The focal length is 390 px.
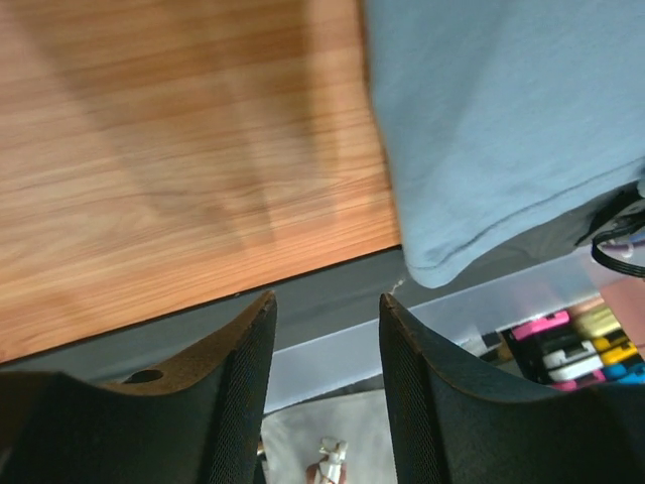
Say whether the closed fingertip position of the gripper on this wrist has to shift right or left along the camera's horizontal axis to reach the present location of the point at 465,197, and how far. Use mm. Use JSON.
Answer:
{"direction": "right", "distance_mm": 60}

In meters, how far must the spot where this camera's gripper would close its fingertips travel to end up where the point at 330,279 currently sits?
0.062

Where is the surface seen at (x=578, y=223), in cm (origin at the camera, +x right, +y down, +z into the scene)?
(16.7, -1.4, 26.1)

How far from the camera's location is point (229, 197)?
0.123 metres

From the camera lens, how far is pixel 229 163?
109mm

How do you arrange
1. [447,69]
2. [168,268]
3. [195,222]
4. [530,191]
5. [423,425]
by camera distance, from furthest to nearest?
1. [530,191]
2. [168,268]
3. [195,222]
4. [447,69]
5. [423,425]

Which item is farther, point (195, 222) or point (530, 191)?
point (530, 191)

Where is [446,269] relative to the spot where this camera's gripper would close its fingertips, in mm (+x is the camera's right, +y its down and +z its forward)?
(64, -7, 60)

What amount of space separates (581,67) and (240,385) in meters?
0.135

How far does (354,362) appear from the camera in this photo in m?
0.473

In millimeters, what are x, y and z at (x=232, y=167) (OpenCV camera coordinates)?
(-28, -22, 112)

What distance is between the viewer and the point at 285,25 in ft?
0.258

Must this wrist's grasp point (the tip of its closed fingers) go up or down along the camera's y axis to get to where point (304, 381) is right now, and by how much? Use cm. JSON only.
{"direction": "down", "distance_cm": 14.9}

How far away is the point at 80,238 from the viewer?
0.117 metres

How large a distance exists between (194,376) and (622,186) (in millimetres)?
248

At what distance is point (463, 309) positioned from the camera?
1.306 ft

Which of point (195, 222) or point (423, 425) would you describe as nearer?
point (423, 425)

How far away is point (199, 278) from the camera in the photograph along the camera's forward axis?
0.545ft

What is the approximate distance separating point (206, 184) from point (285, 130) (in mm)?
29

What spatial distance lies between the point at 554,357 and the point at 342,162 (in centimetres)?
391.9

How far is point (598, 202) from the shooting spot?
23.7cm

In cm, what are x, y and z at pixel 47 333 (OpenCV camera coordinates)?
(-12.0, 3.8, 16.6)

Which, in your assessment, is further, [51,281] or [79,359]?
[79,359]

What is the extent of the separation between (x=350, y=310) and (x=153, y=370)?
7.88 inches

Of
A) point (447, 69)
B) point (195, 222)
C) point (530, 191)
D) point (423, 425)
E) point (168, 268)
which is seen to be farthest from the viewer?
point (530, 191)

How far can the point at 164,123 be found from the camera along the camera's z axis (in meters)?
0.090
